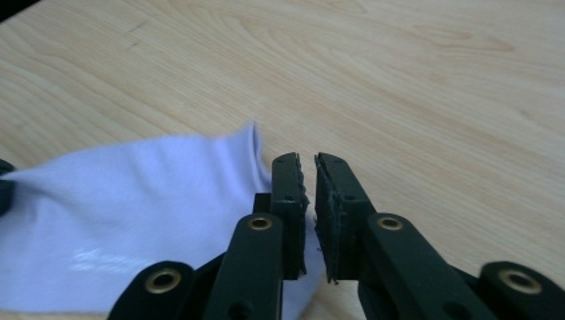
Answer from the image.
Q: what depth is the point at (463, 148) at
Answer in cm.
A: 14.4
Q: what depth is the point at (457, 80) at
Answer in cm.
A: 16.9
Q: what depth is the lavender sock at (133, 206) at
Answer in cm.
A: 14.8
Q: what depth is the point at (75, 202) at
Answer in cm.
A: 14.9
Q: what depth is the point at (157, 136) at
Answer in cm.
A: 17.7
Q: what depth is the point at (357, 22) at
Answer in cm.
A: 21.3
